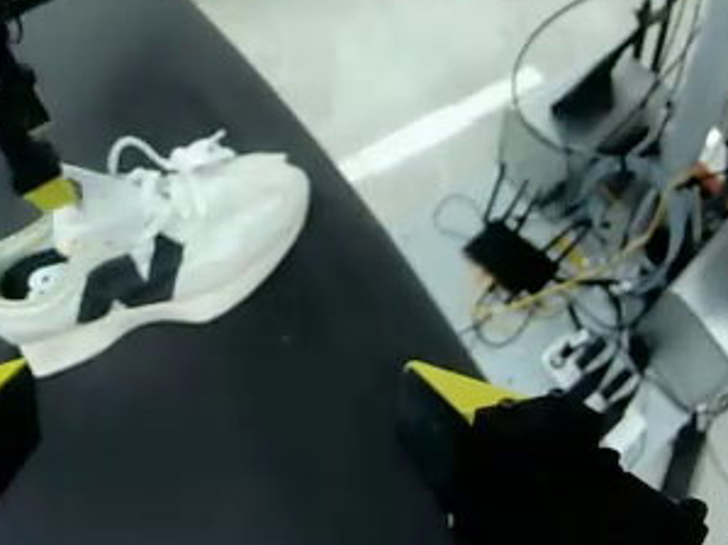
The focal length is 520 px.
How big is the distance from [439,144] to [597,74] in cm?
63.3

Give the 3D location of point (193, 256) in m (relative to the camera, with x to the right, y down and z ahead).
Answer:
(-0.124, -0.010, 0.362)

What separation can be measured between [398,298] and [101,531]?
0.915 feet

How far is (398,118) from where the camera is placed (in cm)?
159.4

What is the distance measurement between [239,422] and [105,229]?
16.5 centimetres

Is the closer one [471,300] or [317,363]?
[317,363]

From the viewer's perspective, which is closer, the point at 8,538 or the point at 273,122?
the point at 8,538

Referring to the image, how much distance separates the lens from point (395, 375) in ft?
1.186

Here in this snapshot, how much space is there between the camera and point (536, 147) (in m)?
1.037

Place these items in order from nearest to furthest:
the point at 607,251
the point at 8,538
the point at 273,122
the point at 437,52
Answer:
the point at 8,538, the point at 273,122, the point at 607,251, the point at 437,52

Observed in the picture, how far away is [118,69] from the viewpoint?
0.600 meters

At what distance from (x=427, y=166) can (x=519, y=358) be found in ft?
2.220

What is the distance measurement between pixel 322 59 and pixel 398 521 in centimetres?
177.0

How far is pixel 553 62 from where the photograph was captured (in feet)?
5.560

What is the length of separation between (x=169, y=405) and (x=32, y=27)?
0.807 meters

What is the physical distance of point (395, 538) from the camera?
0.302m

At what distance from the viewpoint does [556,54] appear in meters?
1.712

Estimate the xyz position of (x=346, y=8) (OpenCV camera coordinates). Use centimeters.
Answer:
(-2.9, -110.1, 197.6)

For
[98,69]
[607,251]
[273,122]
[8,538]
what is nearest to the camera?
[8,538]

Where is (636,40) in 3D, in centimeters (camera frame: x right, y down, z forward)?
(68.3, -48.4, 100.8)

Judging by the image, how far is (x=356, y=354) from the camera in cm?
37.3

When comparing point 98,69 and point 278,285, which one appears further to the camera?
point 98,69

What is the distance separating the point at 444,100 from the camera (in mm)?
1617
